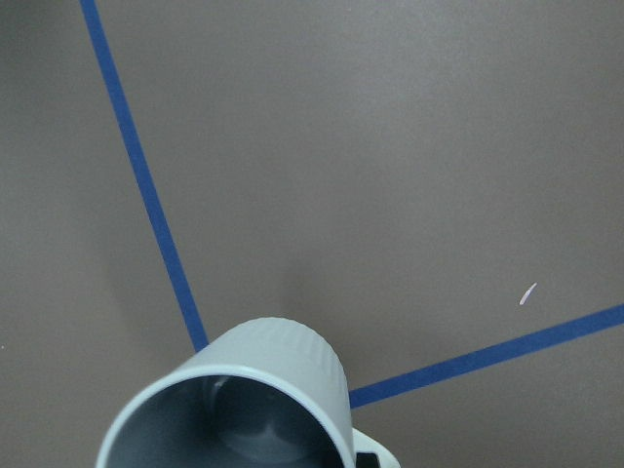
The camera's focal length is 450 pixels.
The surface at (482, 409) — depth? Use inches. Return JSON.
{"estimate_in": 9.8}
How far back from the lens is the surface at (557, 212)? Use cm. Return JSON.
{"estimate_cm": 24.9}
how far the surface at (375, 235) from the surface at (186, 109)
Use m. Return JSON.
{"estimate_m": 0.141}
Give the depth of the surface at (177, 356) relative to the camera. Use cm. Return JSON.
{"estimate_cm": 27.4}
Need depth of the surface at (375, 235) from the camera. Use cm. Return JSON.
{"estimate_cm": 26.2}
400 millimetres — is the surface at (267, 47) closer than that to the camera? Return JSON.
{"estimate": true}
